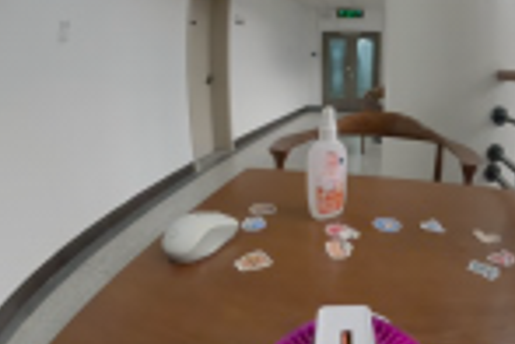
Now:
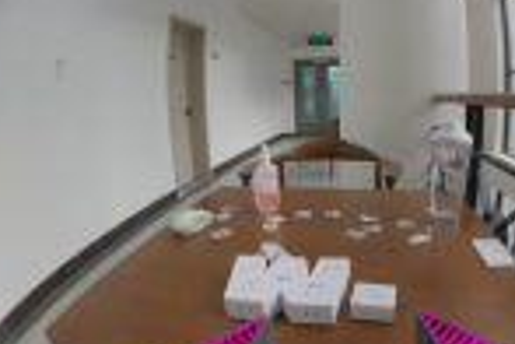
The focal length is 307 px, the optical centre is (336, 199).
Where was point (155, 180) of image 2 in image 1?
[170, 153]
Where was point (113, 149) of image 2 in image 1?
[124, 118]
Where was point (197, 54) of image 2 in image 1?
[221, 19]
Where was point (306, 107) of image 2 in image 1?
[334, 80]
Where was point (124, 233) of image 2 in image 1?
[132, 211]
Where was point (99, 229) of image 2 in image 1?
[105, 207]
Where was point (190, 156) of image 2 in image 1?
[211, 127]
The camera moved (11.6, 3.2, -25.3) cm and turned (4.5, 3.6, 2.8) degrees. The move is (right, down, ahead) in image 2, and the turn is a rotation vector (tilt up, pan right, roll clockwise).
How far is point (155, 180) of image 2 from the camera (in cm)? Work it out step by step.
Same point in image 1: (170, 153)
Lens distortion: too large to triangulate
Depth by eye: about 268.5 cm
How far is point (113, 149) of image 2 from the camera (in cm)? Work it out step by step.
Same point in image 1: (124, 118)
Lens distortion: too large to triangulate
Depth by eye: about 201.8 cm
